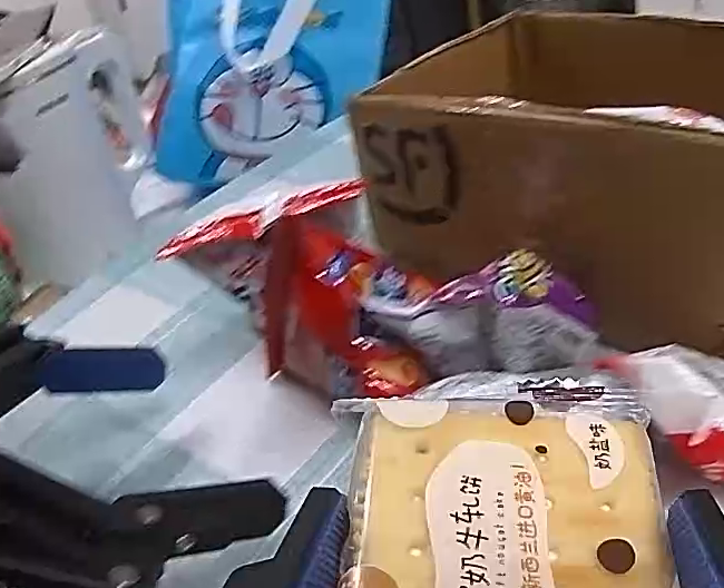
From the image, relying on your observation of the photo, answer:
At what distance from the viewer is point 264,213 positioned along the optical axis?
10.73 inches

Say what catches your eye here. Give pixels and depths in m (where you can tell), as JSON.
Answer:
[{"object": "small white-and-red packet", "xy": [713, 413], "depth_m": 0.183}, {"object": "clear-wrapped cracker packet", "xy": [512, 547]}, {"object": "open SF cardboard box", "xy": [590, 190], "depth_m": 0.236}]

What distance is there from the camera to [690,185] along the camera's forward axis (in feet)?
0.678

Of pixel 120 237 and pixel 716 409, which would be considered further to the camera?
pixel 120 237

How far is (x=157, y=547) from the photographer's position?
6.48 inches

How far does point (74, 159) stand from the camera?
25.19 inches

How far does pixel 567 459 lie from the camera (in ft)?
0.398

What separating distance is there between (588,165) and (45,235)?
23.16 inches

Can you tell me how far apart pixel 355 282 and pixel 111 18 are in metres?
3.480

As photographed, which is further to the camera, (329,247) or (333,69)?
(333,69)

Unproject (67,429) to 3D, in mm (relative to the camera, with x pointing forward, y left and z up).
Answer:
(317, 151, -64)

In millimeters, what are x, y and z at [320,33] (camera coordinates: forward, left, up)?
(642, 49, 255)

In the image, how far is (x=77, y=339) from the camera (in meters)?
0.390

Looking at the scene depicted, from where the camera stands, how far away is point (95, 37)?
0.681 metres

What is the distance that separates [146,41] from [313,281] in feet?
10.751

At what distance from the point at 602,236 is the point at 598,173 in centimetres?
2.7

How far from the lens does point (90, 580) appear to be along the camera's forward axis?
0.139m

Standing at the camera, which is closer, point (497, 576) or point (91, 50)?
point (497, 576)
